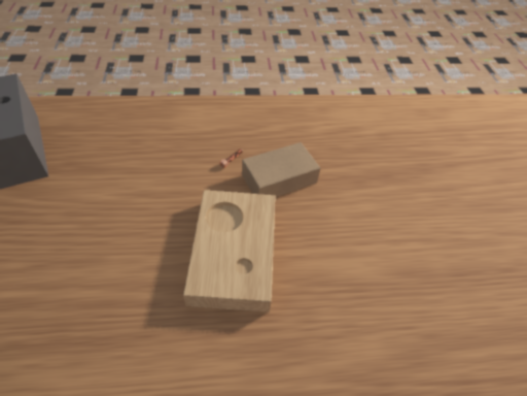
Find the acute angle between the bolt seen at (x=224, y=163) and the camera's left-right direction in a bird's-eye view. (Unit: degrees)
around 50°

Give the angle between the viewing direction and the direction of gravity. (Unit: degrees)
around 39°

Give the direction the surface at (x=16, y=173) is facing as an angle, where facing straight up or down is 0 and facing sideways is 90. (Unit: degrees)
around 90°

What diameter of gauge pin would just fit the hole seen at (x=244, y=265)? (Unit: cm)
around 1.3 centimetres

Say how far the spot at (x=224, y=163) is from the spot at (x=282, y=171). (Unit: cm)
around 5.8 centimetres

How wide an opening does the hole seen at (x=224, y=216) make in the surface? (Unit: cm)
around 3.0 centimetres

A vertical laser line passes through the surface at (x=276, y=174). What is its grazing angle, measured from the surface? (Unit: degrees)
around 89°

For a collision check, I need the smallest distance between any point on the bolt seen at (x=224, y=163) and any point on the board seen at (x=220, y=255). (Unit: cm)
around 4.1 centimetres

